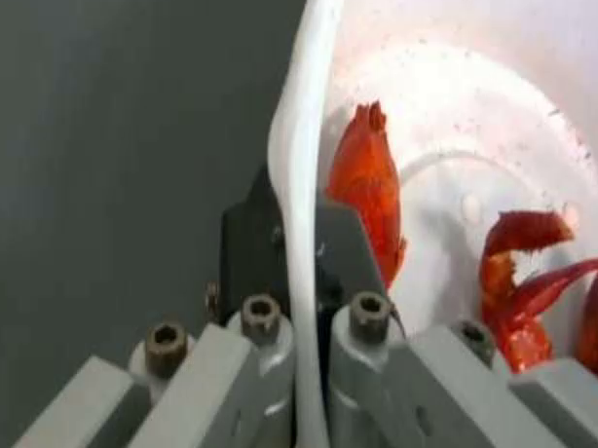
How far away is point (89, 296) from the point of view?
0.171 meters

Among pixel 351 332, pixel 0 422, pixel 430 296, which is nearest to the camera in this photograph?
pixel 351 332

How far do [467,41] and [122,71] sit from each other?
15.4 centimetres

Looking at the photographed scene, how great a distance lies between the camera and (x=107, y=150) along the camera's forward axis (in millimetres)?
185

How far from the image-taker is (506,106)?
224 millimetres

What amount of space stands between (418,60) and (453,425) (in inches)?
6.31

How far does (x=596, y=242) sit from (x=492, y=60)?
0.075 metres

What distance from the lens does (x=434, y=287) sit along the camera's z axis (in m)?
0.200

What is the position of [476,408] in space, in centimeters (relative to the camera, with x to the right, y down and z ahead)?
(2.7, 2.1, 7.7)

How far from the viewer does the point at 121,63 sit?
0.639 ft

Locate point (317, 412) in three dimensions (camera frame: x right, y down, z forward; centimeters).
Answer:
(0.4, 3.1, 10.6)

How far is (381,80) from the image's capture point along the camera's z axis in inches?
8.31

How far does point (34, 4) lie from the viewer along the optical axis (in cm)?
18.8

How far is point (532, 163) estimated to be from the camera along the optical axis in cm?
22.3

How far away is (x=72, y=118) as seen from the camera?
0.183m

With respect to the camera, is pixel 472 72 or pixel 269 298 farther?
pixel 472 72

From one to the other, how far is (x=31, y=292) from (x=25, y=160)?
4.0cm

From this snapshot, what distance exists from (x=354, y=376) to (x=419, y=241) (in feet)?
0.367

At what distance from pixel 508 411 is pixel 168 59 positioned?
172 millimetres

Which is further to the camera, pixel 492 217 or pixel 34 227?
pixel 492 217

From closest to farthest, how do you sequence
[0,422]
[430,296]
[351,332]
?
1. [351,332]
2. [0,422]
3. [430,296]

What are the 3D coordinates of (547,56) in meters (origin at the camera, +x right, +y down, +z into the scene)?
(0.109, -0.056, 0.219)

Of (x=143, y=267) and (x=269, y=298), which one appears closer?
(x=269, y=298)
